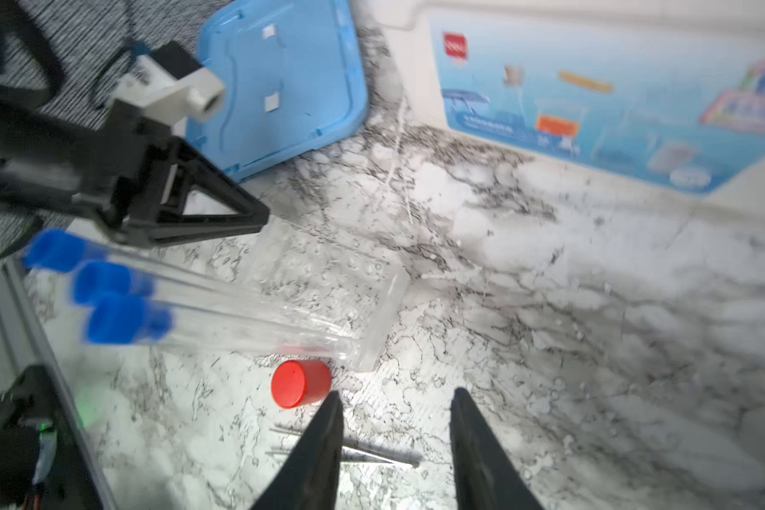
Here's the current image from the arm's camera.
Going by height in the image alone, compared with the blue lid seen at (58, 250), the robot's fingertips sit lower.
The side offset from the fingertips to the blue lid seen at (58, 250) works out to 13.0 cm to the left.
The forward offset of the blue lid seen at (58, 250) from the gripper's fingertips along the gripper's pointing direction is 3.9 cm.
